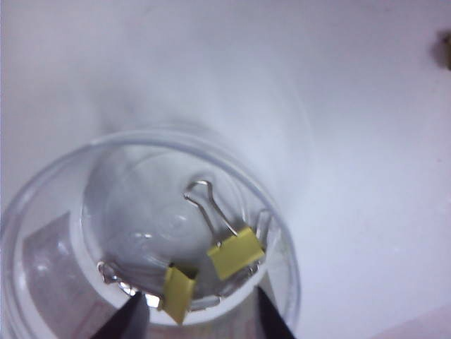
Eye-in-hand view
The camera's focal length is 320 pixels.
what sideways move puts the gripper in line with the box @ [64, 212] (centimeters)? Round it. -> 7 left
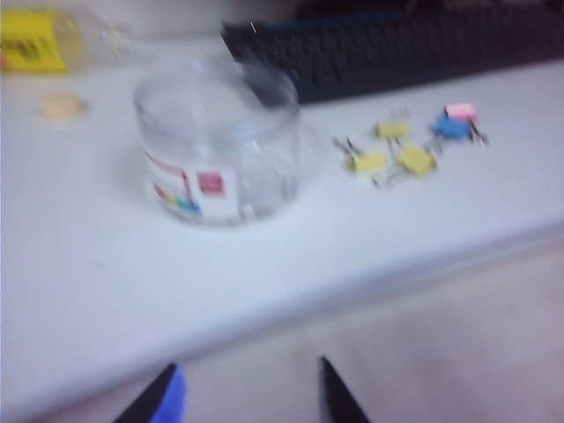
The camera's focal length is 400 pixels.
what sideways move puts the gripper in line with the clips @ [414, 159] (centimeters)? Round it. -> 10 right
